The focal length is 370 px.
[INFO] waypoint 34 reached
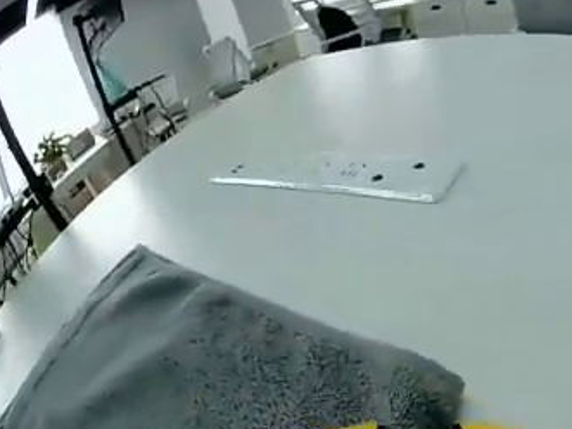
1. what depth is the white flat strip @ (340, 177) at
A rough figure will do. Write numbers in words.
thirty centimetres
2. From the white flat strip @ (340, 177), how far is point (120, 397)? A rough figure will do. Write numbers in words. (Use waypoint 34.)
twenty-four centimetres
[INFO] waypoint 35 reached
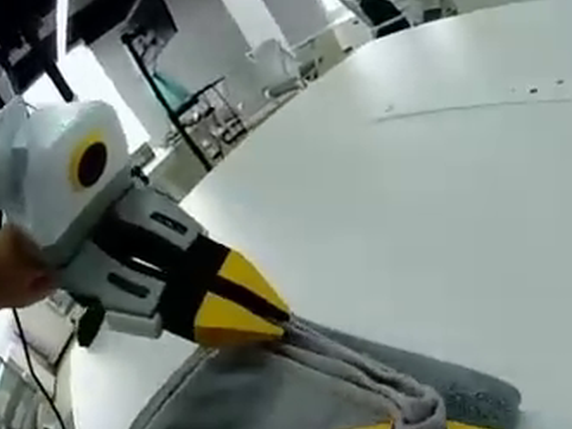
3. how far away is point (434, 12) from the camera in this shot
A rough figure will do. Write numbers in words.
two hundred thirty-nine centimetres
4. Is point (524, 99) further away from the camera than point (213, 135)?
no
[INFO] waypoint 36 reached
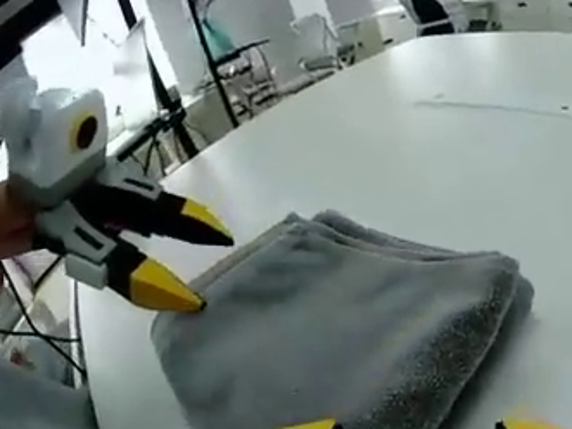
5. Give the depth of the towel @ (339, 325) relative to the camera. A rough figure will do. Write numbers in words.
seventeen centimetres
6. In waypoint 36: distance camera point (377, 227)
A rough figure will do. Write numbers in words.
twenty-nine centimetres
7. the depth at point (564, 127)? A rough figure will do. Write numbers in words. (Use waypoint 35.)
twenty-three centimetres
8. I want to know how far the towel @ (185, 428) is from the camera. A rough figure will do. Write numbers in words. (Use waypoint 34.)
sixteen centimetres
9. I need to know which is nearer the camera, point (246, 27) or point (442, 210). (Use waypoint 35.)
point (442, 210)
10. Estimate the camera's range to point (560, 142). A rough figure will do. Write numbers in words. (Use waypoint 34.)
twenty-two centimetres
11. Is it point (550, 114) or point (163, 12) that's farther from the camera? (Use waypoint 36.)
point (163, 12)
